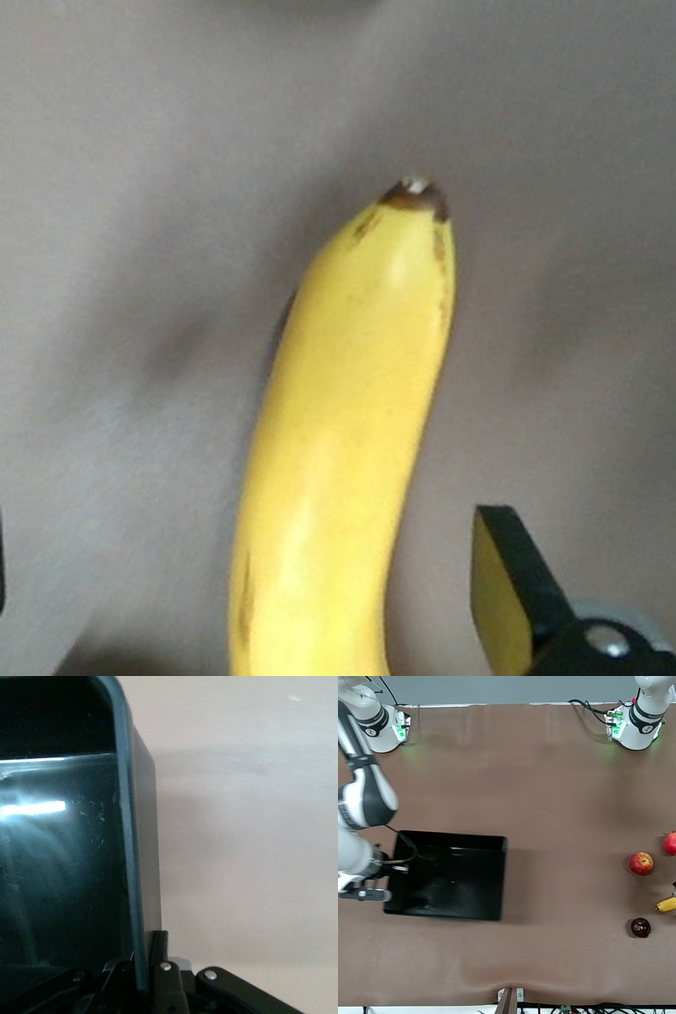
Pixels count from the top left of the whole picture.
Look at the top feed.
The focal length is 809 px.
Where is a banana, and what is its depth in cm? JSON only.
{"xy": [346, 444], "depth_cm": 17.3}
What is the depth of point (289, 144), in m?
0.20
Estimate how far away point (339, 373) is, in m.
0.17
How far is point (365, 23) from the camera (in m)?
0.20
